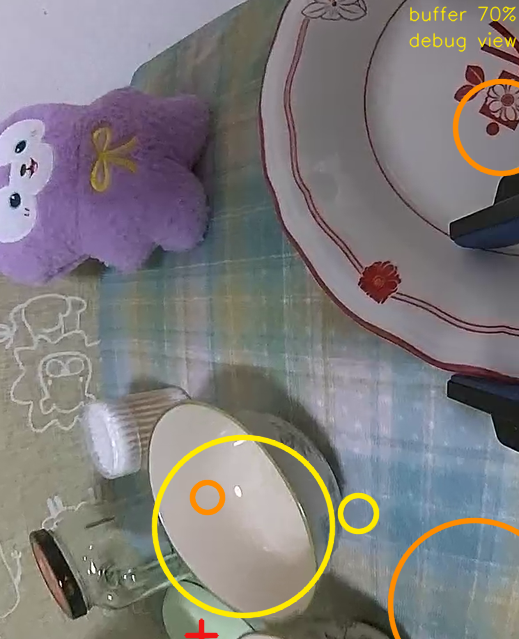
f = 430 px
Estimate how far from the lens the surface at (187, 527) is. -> 23.9 cm
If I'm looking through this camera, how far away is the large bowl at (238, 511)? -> 24.2 cm
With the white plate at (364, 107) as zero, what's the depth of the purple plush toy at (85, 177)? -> 11.6 cm
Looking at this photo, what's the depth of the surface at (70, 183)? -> 25.1 cm
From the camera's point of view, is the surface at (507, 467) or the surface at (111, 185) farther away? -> the surface at (111, 185)
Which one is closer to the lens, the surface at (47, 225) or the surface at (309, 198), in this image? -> the surface at (309, 198)
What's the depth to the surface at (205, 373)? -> 30.6 cm
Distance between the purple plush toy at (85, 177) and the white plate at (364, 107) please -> 19.1 cm
